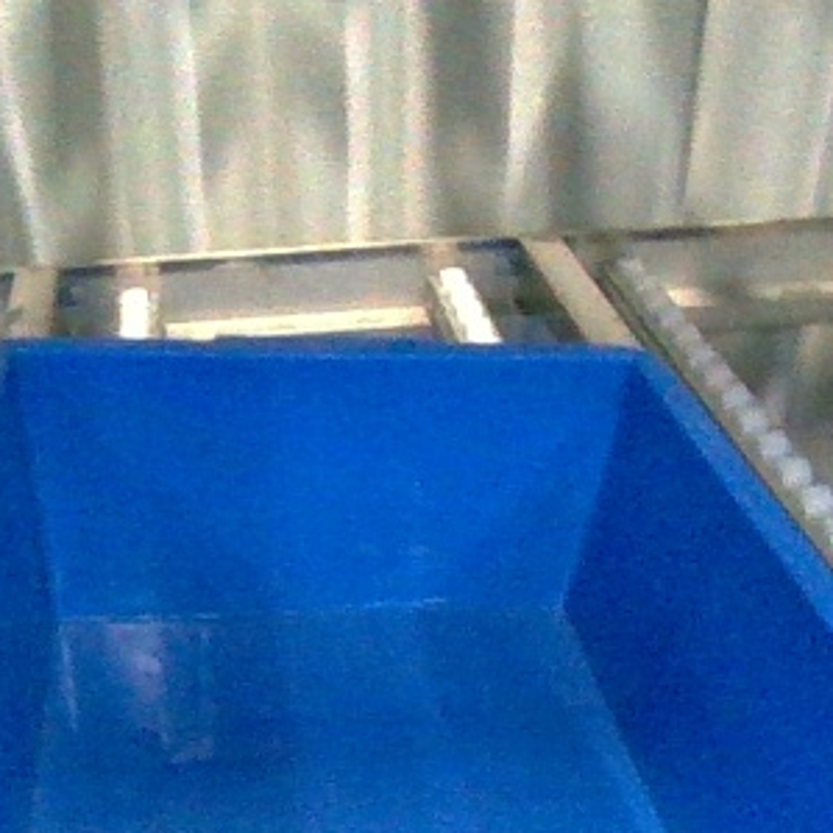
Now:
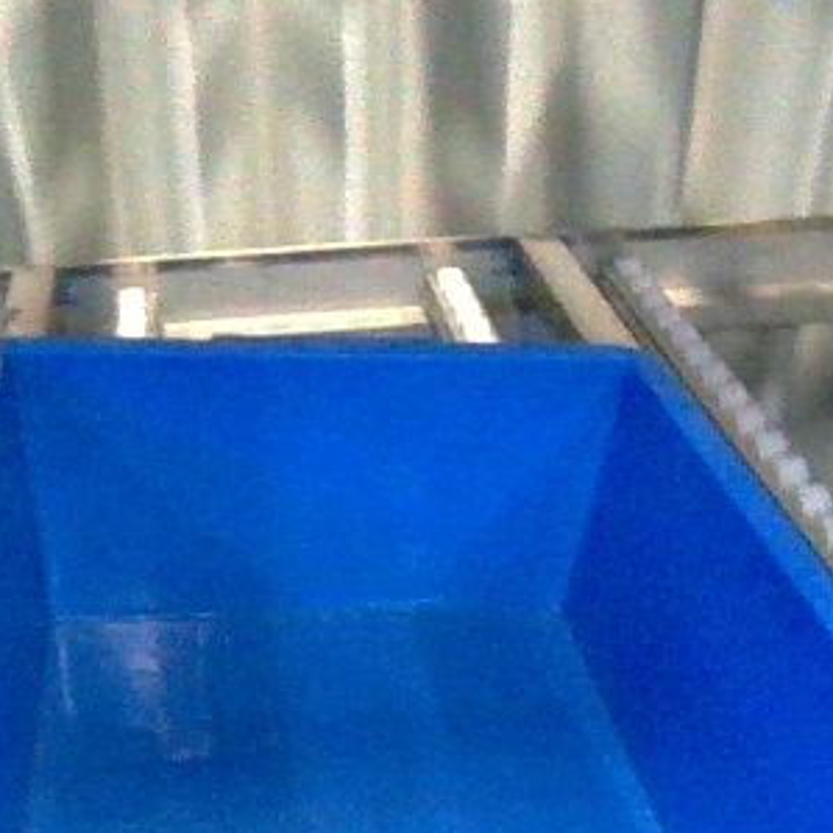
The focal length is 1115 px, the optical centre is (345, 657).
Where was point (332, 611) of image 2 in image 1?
[335, 612]
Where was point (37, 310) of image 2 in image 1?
[40, 311]
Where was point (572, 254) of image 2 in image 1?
[574, 255]
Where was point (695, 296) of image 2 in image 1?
[697, 297]
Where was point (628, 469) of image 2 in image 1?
[631, 470]
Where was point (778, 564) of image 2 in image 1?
[782, 565]
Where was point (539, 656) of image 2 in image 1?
[541, 656]
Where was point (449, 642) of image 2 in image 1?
[452, 642]
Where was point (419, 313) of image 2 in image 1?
[421, 314]
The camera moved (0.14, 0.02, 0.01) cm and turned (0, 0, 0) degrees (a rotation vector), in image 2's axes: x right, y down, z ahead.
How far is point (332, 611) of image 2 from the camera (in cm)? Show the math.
Match in image 1: (335, 612)
Lens distortion: small
Corrected for the turn = (335, 612) rotated by (0, 0, 0) degrees = (335, 612)
Shift in x = 335 - 332 = 3 px, too small to triangulate
Depth ≈ 68.9 cm
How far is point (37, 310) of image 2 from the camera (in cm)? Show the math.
Match in image 1: (40, 311)
Lens distortion: small
Corrected for the turn = (40, 311) rotated by (0, 0, 0) degrees = (40, 311)
Shift in x = 40 - 37 = 3 px, too small to triangulate
Depth ≈ 93.1 cm
